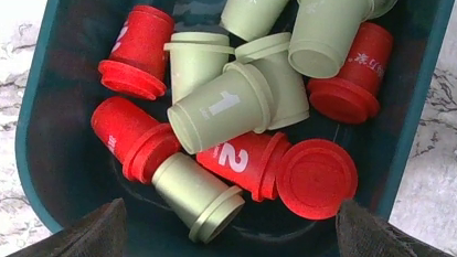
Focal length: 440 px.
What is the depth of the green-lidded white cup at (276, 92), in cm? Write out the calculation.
Real span: about 4.3 cm
Edges: (261, 39), (286, 126)
Span in pixels = sqrt((286 - 261)^2 + (126 - 39)^2) = 91 px
Distance = focal length * real span / span in pixels = 440 * 4.3 / 91 = 20.8 cm
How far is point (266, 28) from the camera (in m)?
0.219
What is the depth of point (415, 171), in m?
0.232
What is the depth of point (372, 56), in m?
0.206
